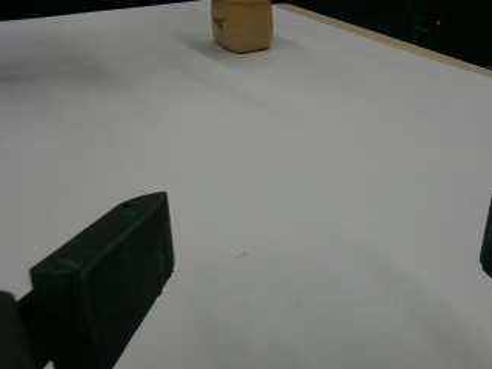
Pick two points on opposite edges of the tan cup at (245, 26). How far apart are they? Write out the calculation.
True size ≈ 7.2 cm
Edges: (212, 26), (271, 26)
Apparent size = 271 - 212 = 59 px
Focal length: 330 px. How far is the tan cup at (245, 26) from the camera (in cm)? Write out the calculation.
Depth = focal length × true size / apparent size = 330 × 7.2 / 59 = 40.3 cm
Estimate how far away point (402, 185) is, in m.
0.234
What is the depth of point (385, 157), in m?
0.259
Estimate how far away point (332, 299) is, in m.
0.163
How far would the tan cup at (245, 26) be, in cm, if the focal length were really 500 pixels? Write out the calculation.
Depth = focal length × true size / apparent size = 500 × 7.2 / 59 = 61.0 cm
